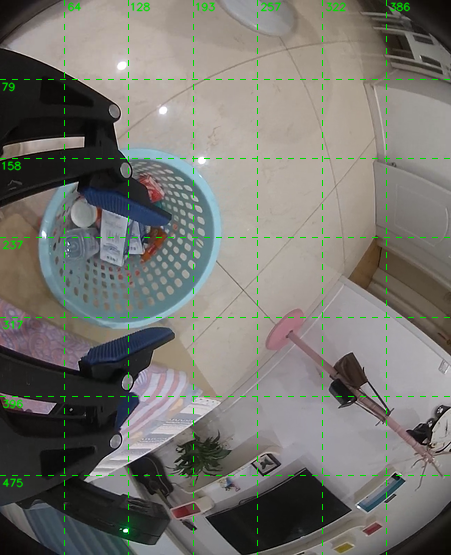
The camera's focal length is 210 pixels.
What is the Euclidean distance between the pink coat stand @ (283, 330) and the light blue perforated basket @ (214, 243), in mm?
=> Around 1251 mm
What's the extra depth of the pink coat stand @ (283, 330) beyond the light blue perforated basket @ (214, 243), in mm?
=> Around 1089 mm
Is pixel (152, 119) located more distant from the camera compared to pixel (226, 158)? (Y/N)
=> N
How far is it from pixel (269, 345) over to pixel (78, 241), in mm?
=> Around 1399 mm
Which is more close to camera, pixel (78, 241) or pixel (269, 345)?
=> Pixel (78, 241)
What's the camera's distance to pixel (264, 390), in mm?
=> Around 1539 mm
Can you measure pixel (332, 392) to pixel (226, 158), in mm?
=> Around 1393 mm
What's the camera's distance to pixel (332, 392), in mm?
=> Around 1081 mm
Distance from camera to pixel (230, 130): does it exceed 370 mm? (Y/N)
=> Y
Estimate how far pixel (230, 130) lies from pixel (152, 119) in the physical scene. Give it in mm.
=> Around 253 mm
